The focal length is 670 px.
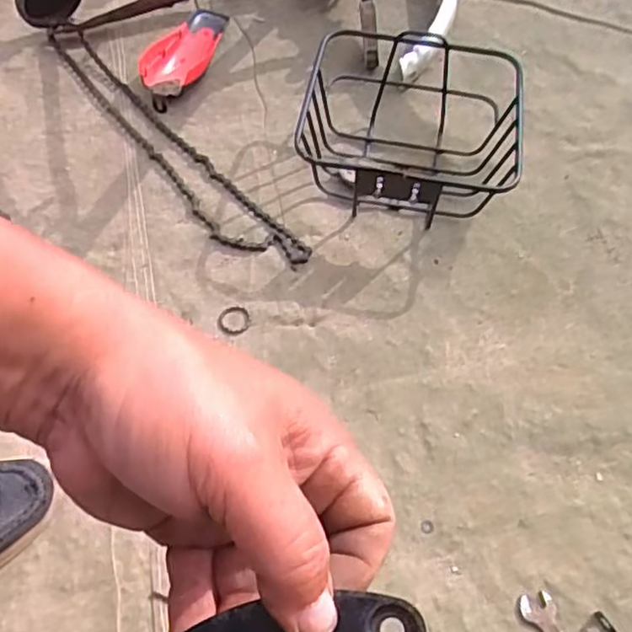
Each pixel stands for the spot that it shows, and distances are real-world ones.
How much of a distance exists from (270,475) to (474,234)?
0.694 meters

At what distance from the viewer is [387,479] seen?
69.4 centimetres

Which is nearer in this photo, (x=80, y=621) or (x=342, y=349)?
(x=80, y=621)

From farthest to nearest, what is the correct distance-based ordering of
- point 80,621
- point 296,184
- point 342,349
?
point 296,184 → point 342,349 → point 80,621

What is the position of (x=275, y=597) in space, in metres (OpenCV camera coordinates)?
(-0.012, 0.082, 0.196)

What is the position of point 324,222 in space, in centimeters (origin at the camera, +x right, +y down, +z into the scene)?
(1.0, -11.8, 84.7)

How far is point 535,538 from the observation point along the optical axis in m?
0.674

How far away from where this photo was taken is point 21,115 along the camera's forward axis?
94.3 centimetres

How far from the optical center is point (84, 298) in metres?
0.220

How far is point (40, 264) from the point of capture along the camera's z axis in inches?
8.79

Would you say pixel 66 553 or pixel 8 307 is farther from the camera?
pixel 66 553

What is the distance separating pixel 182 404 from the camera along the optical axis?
7.82 inches

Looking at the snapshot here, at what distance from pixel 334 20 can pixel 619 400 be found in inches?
25.95

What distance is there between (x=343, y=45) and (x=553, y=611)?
71.5 cm

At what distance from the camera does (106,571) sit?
63.7 cm

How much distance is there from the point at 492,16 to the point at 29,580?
38.13 inches

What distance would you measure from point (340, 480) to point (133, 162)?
74.6 centimetres

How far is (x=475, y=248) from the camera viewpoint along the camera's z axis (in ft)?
2.738

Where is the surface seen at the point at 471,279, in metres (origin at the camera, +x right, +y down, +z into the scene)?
(0.188, -0.044, 0.815)

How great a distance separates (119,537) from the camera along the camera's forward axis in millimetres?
656

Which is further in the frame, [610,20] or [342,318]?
[610,20]

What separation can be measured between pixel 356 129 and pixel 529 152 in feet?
0.777

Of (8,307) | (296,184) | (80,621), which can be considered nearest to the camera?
(8,307)
